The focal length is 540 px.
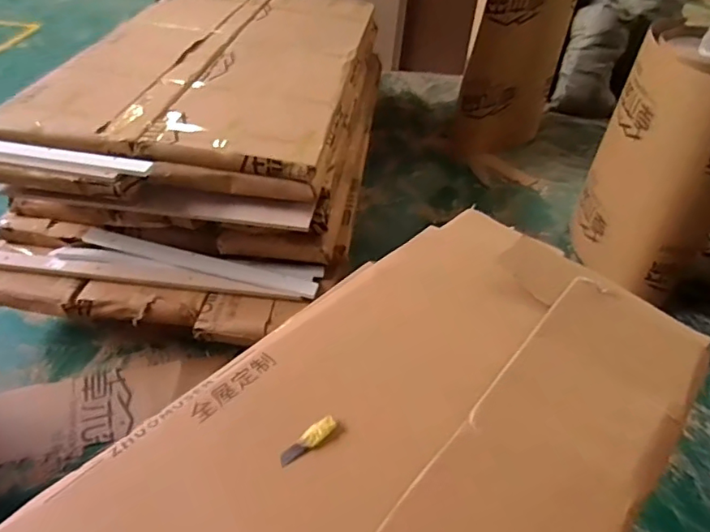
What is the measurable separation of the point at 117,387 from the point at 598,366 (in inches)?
63.34

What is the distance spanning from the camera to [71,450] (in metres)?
1.720

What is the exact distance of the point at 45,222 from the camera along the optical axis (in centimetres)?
206.5

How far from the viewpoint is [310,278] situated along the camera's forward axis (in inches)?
78.07

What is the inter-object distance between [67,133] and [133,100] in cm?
34.7

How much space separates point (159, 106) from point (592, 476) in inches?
74.61

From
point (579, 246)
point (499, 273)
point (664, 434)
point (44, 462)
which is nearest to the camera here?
point (664, 434)

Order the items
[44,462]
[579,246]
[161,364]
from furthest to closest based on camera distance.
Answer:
[579,246] → [161,364] → [44,462]

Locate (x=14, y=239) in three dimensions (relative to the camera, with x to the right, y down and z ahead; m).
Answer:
(-1.276, -0.099, 2.011)

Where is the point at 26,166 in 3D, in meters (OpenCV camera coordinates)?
(-1.067, -0.323, 1.744)

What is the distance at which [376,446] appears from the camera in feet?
2.814

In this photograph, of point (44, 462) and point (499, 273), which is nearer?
point (499, 273)

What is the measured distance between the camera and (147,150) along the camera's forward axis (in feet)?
5.909

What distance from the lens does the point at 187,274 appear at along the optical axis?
2.005m

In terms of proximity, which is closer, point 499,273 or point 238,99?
point 499,273

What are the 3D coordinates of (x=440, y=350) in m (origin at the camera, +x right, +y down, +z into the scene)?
(0.151, 0.151, 0.955)

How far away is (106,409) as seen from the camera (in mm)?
1828

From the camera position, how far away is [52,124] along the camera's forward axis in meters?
1.883

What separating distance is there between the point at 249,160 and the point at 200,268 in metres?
0.490

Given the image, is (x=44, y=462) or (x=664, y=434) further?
(x=44, y=462)

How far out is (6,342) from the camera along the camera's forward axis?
213.8 cm

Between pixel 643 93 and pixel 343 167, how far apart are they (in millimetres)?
1212

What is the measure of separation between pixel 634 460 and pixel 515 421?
0.185 meters
